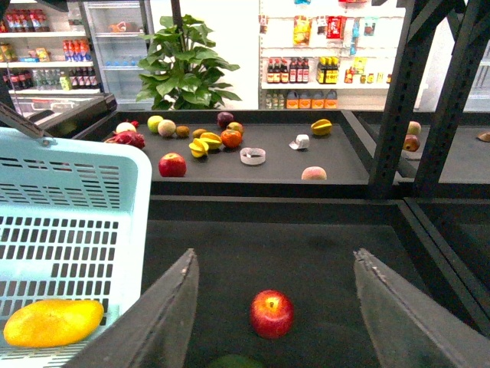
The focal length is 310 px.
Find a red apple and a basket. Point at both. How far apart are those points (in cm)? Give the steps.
Red apple: pixel (272, 313), depth ≈ 52.8 cm
Basket: pixel (70, 222), depth ≈ 50.2 cm
Gap across the image ≈ 37.3 cm
Depth gap = 52.8 − 50.2 = 2.6 cm
Distance = √(gap across the image² + depth gap²) = √(37.3² + 2.6²) = 37.4 cm
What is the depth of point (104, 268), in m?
0.49
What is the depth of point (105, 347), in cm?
6.0
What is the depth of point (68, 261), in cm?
48.2
